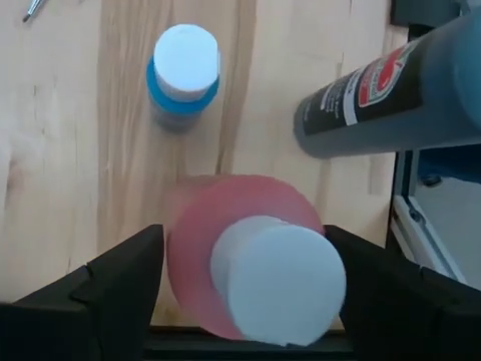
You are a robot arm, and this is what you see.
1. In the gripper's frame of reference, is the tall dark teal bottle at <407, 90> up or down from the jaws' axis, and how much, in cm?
up: 4.6
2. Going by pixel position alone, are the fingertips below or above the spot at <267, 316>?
above
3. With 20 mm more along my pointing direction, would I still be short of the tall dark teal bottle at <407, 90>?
yes
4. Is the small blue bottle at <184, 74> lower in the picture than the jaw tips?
no
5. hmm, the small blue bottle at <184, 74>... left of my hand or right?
left
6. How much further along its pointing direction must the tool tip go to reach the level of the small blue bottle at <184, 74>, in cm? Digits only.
3.4
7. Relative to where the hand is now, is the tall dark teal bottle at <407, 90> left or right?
right
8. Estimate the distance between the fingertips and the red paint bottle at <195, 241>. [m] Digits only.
0.026
